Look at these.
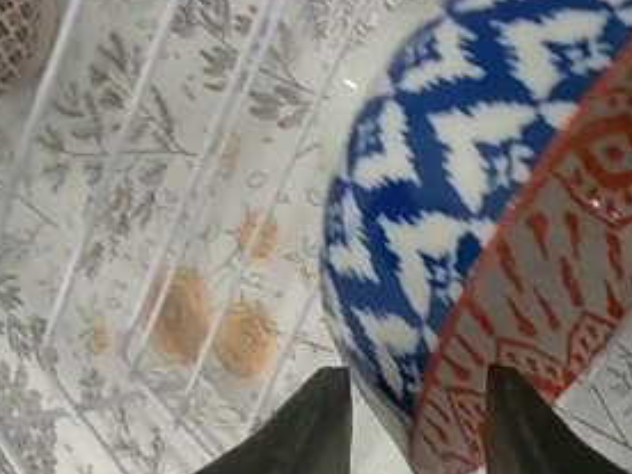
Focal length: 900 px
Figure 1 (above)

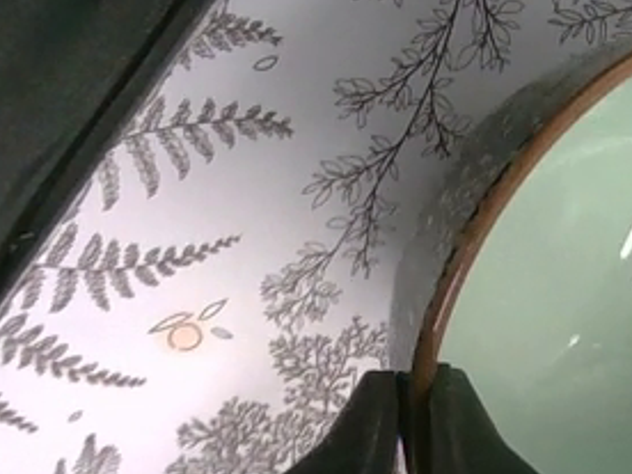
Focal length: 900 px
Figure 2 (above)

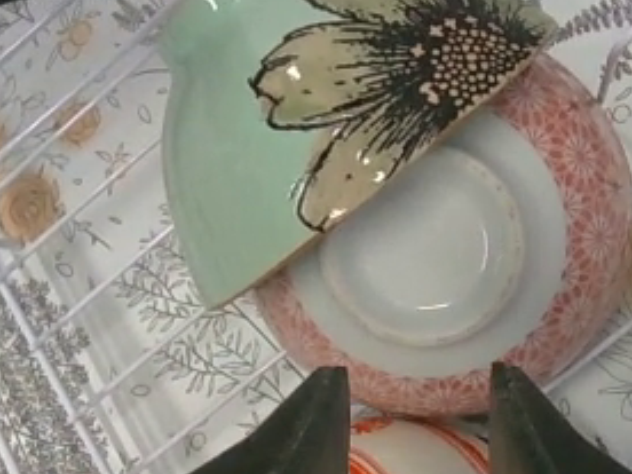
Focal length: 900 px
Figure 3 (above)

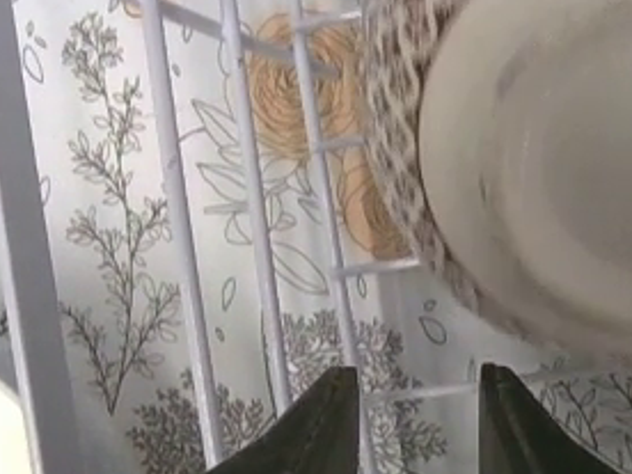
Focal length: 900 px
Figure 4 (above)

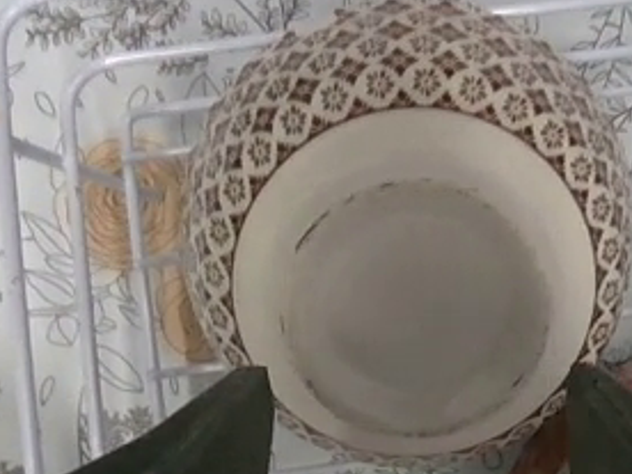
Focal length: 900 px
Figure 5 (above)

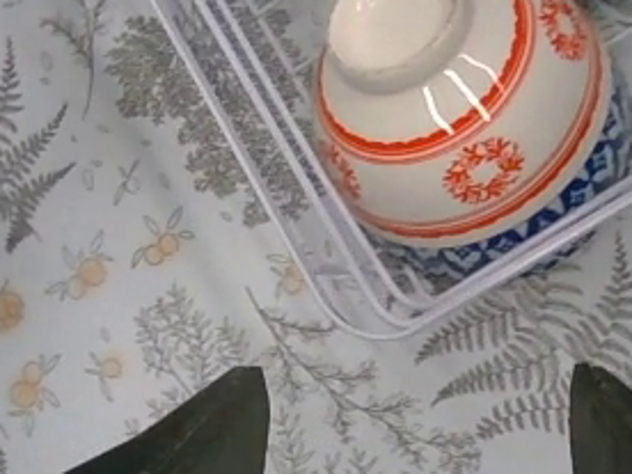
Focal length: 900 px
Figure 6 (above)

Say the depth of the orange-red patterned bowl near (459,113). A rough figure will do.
0.28 metres
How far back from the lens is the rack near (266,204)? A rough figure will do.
0.38 metres
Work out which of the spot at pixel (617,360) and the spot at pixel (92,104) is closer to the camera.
the spot at pixel (617,360)
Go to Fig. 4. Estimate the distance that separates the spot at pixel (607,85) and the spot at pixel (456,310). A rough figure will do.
0.11 metres
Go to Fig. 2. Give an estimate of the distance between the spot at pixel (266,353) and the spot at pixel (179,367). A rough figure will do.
0.02 metres
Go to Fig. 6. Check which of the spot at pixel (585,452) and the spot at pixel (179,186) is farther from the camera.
the spot at pixel (179,186)
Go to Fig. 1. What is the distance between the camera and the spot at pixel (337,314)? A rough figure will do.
0.15 metres
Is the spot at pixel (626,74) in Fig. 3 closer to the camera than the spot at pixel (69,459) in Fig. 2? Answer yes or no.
no
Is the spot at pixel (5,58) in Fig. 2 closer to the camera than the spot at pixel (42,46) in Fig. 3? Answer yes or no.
yes
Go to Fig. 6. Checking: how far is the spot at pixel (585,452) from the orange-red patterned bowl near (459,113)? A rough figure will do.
0.17 metres
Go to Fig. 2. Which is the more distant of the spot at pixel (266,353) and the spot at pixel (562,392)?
the spot at pixel (266,353)
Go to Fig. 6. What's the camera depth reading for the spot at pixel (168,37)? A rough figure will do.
0.41 metres
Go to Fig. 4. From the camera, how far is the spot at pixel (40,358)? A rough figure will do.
0.13 metres
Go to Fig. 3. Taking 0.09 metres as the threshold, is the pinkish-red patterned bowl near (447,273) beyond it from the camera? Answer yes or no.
yes
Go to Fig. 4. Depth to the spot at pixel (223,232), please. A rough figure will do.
0.25 metres
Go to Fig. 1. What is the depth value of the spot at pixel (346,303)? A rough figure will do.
0.14 metres
